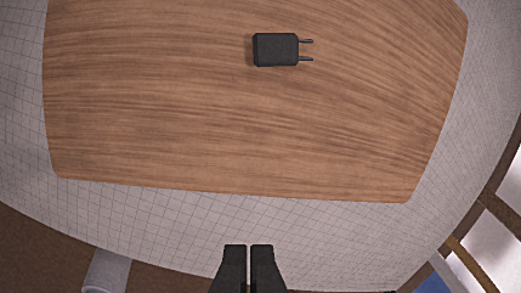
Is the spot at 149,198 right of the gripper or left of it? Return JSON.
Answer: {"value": "left"}
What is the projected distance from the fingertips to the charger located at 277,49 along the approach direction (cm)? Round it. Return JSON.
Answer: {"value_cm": 15}
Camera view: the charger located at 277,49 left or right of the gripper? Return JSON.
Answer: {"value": "right"}
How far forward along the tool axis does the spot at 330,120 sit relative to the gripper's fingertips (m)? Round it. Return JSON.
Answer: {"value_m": 0.19}
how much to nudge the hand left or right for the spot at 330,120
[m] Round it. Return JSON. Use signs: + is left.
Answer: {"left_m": -0.10}
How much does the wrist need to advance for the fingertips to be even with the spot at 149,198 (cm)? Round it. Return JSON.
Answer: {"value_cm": 17}
